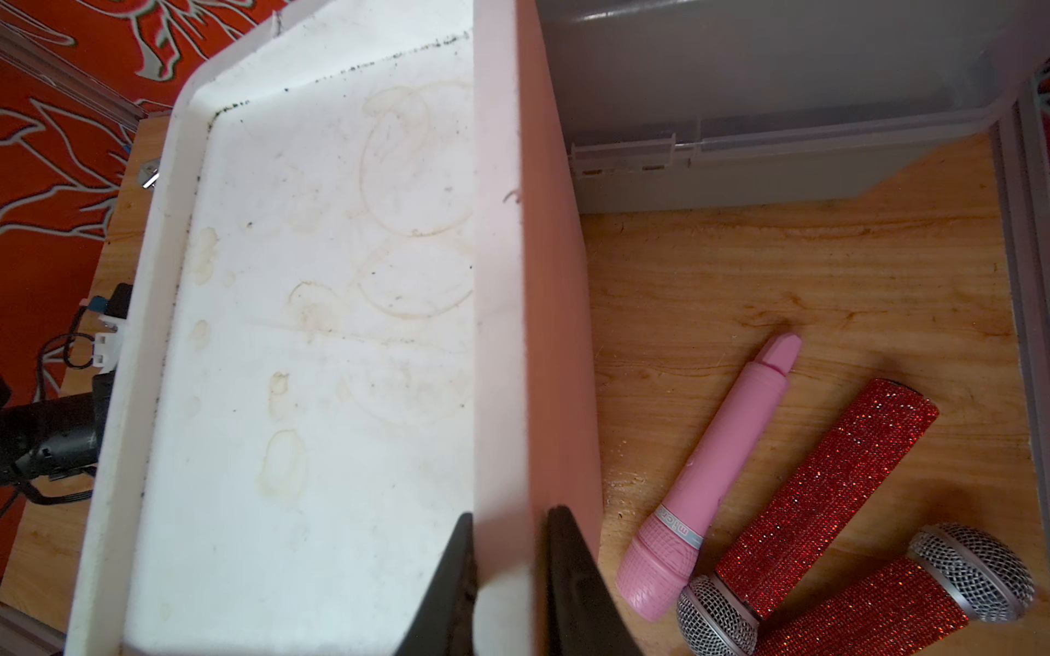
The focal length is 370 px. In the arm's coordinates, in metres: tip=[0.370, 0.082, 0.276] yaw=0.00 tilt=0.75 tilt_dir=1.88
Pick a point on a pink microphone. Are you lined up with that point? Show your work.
Pink microphone: pixel (658, 563)
Spot straight below the gripper: (519, 530)
Offset right in the picture ≈ 0.046 m
Offset up in the picture ≈ -0.072 m
Picture right, in the arm's axes = (cos(yaw), sin(yaw)) = (cos(0.00), sin(0.00)) = (1.000, 0.000)
Picture up, in the arm's axes = (-sin(yaw), cos(yaw)) = (0.000, 1.000)
Move = offset right * picture right + offset up * picture up = 0.046 * (1.000, 0.000) + (-0.072) * (0.000, 1.000) = (0.046, -0.072) m
Target = tip + move = (0.370, 0.082) + (0.046, -0.072) = (0.416, 0.010) m
Length of the move = sqrt(0.046^2 + (-0.072)^2) = 0.085 m
Lined up (within 0.02 m)? 0.085 >= 0.02, so no
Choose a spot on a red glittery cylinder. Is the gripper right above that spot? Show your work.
Red glittery cylinder: pixel (887, 417)
Spot straight below the gripper: (519, 530)
Offset right in the picture ≈ 0.206 m
Offset up in the picture ≈ 0.029 m
Picture right, in the arm's axes = (cos(yaw), sin(yaw)) = (cos(0.00), sin(0.00)) = (1.000, 0.000)
Picture up, in the arm's axes = (-sin(yaw), cos(yaw)) = (0.000, 1.000)
Move = offset right * picture right + offset up * picture up = 0.206 * (1.000, 0.000) + 0.029 * (0.000, 1.000) = (0.206, 0.029) m
Target = tip + move = (0.370, 0.082) + (0.206, 0.029) = (0.576, 0.111) m
Length of the move = sqrt(0.206^2 + 0.029^2) = 0.208 m
Lined up (within 0.02 m)? 0.208 >= 0.02, so no
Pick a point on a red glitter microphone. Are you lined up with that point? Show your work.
Red glitter microphone: pixel (953, 577)
Spot straight below the gripper: (519, 530)
Offset right in the picture ≈ 0.223 m
Offset up in the picture ≈ -0.063 m
Picture right, in the arm's axes = (cos(yaw), sin(yaw)) = (cos(0.00), sin(0.00)) = (1.000, 0.000)
Picture up, in the arm's axes = (-sin(yaw), cos(yaw)) = (0.000, 1.000)
Move = offset right * picture right + offset up * picture up = 0.223 * (1.000, 0.000) + (-0.063) * (0.000, 1.000) = (0.223, -0.063) m
Target = tip + move = (0.370, 0.082) + (0.223, -0.063) = (0.593, 0.019) m
Length of the move = sqrt(0.223^2 + (-0.063)^2) = 0.232 m
Lined up (within 0.02 m)? 0.232 >= 0.02, so no
